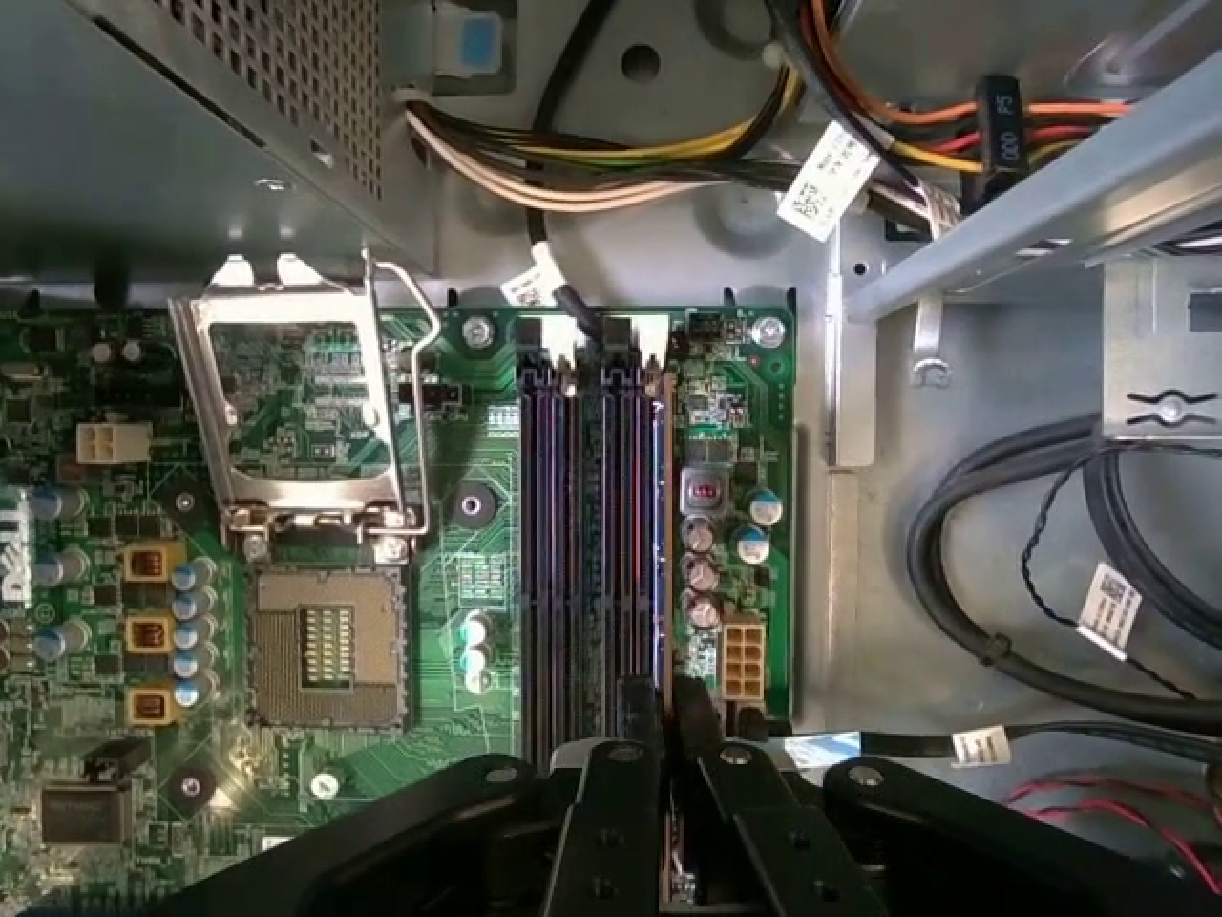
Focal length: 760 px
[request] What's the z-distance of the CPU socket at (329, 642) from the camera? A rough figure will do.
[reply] About 0.19 metres from the camera.
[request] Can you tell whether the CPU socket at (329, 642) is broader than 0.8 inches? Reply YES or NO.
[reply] YES
